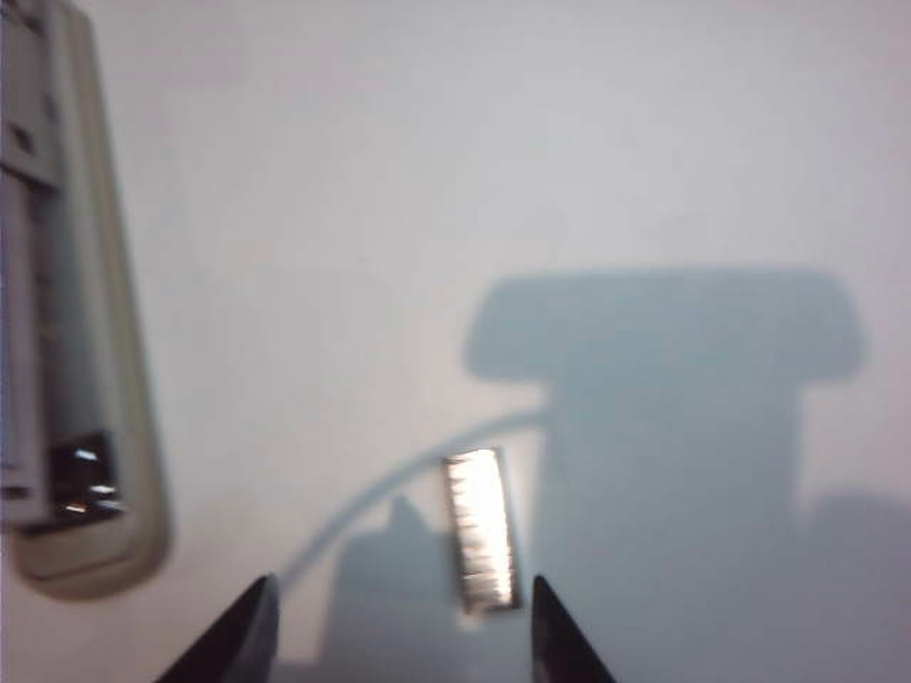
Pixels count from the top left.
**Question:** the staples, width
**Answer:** 0.6 in

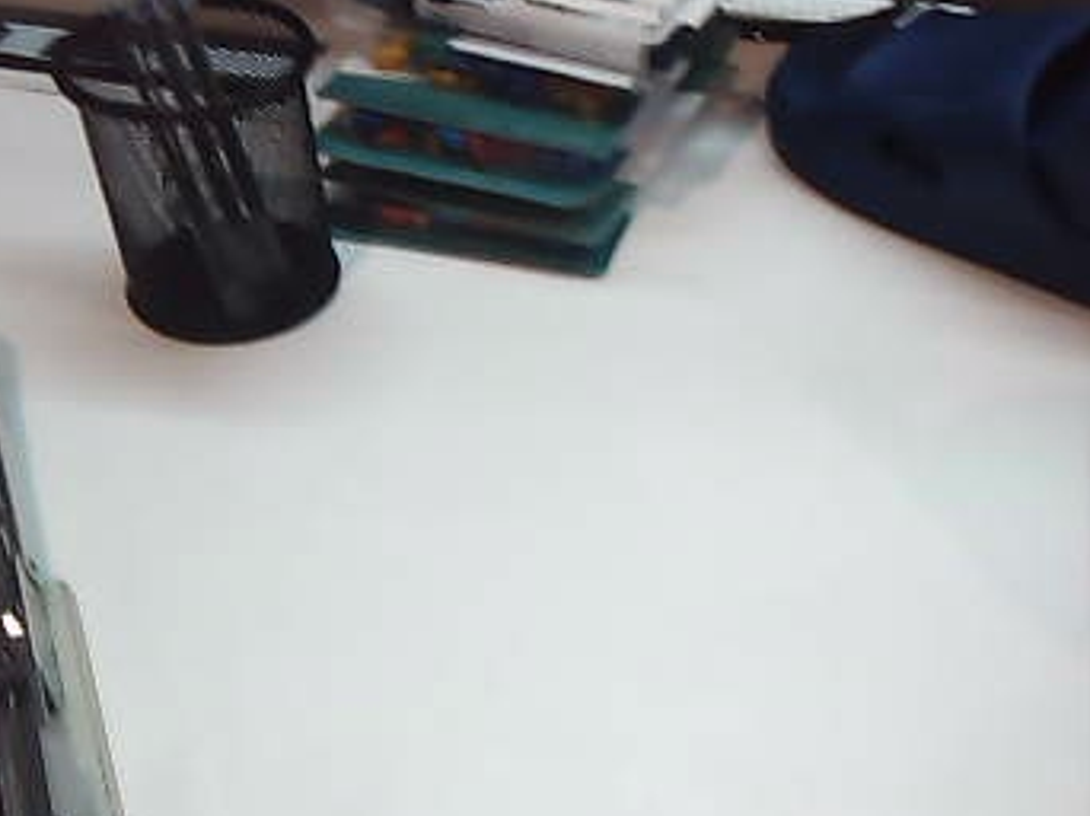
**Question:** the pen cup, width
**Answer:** 3.0 in

